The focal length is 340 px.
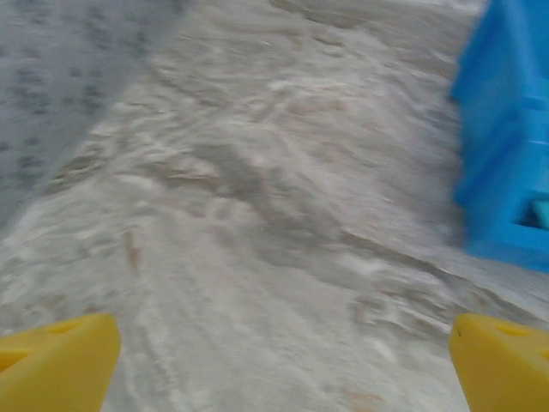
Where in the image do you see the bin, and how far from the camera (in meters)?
(505, 128), 0.224 meters

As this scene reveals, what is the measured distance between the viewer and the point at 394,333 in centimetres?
24.4

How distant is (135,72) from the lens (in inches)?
15.53

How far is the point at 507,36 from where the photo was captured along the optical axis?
0.817ft

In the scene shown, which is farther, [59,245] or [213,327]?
[59,245]

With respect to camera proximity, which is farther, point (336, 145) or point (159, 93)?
point (159, 93)

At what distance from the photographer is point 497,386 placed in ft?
0.241

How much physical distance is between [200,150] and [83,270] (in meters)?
0.148

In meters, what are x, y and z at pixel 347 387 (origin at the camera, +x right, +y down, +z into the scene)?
(0.047, 0.123, 0.227)

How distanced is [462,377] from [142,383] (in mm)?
216

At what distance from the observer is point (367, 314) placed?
25.1cm

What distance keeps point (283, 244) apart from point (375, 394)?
126 mm

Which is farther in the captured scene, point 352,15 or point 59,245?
point 352,15

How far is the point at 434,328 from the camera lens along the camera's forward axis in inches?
9.65

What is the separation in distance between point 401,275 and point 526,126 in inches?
5.19

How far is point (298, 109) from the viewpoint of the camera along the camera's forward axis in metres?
0.359

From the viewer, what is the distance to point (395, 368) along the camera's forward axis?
0.761ft

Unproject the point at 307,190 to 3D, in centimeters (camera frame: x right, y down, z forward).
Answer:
(2.6, -1.4, 30.7)
